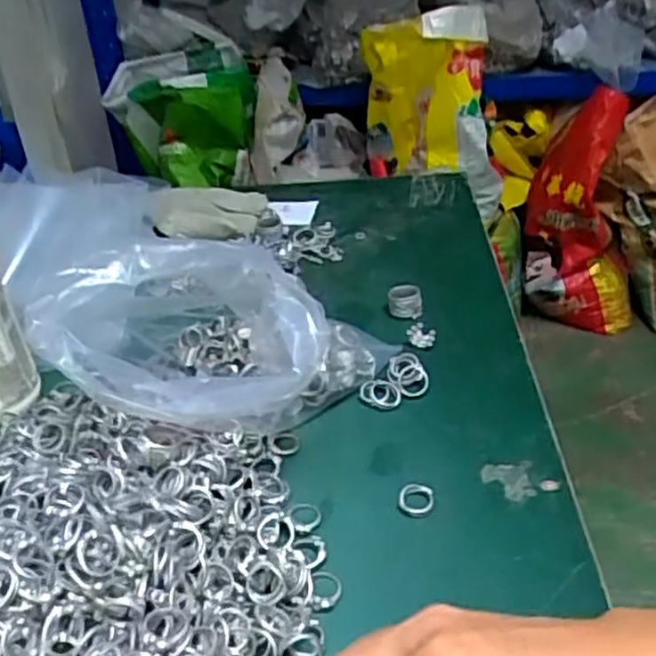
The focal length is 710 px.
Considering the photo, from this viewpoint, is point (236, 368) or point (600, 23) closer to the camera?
point (236, 368)

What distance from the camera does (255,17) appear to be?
1.69 m

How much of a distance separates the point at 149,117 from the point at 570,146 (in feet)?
3.27

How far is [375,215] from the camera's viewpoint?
75.2 cm

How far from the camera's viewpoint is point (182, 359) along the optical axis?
0.55 meters

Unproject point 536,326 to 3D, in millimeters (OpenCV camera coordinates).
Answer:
(527, -5, 1804)

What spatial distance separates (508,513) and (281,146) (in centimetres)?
127.8

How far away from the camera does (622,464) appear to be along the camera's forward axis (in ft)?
4.67

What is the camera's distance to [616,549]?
1243 mm

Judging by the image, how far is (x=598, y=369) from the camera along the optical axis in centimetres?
168.6

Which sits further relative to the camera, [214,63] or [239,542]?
[214,63]

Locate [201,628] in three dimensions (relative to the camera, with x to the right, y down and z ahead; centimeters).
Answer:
(-6.1, 14.5, 34.8)

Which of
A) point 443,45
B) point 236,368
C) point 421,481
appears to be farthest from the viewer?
point 443,45

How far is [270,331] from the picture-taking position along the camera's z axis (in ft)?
1.38

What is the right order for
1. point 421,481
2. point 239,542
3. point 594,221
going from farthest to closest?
point 594,221, point 421,481, point 239,542

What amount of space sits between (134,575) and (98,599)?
0.066 feet

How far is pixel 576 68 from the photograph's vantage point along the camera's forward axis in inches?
67.29

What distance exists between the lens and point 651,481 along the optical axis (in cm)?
138.8

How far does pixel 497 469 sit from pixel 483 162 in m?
1.26

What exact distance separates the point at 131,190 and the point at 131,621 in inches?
17.90

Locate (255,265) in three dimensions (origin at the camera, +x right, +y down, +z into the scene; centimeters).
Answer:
(-4.5, -3.8, 43.9)

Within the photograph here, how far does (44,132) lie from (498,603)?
23.48 inches

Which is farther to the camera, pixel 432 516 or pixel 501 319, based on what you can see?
pixel 501 319
